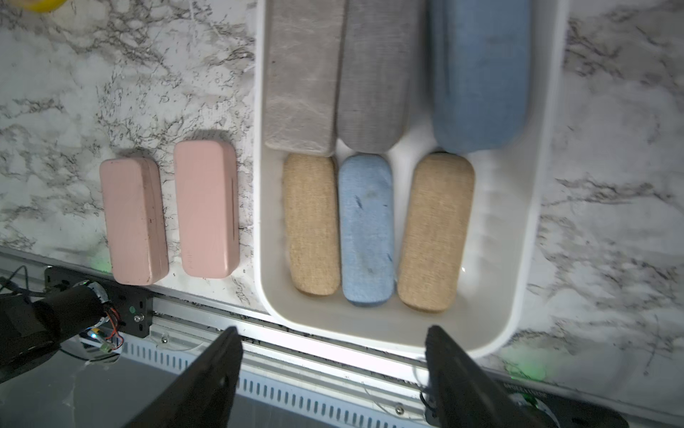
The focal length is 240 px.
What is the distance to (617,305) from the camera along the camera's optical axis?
258mm

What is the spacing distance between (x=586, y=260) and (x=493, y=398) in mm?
300

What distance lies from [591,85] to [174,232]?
1.712ft

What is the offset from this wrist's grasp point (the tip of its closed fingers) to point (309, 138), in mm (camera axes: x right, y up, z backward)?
(-24, 112, -130)

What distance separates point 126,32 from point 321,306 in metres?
0.43

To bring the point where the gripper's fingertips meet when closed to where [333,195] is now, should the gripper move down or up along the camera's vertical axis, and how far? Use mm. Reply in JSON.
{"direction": "up", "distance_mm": 65}

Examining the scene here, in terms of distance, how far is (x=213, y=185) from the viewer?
0.955 ft

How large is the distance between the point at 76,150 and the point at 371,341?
1.596 ft

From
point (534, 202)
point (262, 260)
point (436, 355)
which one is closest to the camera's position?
point (436, 355)

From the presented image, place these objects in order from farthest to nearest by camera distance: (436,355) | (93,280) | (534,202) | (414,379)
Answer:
1. (93,280)
2. (414,379)
3. (534,202)
4. (436,355)

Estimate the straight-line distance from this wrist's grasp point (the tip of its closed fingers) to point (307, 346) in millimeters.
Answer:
264

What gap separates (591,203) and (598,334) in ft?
0.45

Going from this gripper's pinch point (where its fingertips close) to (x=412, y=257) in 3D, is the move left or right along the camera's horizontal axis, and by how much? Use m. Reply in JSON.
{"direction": "right", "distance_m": 0.083}

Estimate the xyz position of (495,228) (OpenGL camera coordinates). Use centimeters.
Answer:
(16.4, -1.8, -24.5)

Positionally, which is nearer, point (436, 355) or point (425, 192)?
point (436, 355)

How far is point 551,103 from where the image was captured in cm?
18.8

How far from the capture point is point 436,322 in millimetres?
254

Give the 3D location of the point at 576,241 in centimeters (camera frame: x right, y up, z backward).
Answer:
(26.2, -3.2, -25.8)

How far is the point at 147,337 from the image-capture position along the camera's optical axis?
0.37 meters

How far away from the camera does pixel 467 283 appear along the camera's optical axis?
276 millimetres

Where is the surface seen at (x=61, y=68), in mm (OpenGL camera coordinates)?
(-402, 193, -351)

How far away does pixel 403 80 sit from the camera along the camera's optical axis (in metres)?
0.20

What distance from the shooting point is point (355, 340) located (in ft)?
0.77

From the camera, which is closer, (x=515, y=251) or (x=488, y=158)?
(x=515, y=251)

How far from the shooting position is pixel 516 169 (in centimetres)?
22.0

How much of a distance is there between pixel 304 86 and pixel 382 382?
0.34 meters
